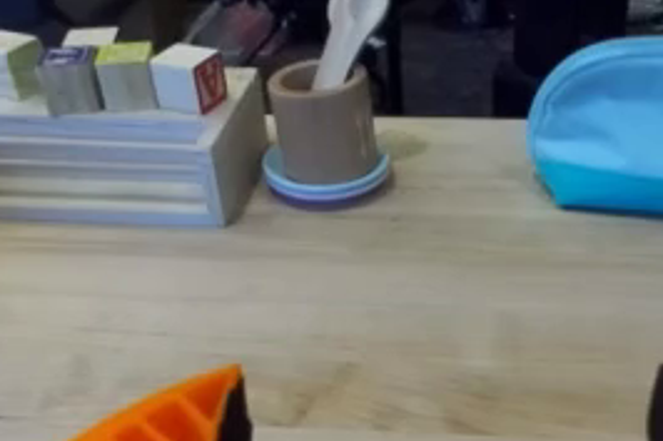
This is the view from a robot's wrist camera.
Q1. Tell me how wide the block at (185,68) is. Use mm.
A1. 39 millimeters

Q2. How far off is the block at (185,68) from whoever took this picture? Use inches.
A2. 20.3 inches

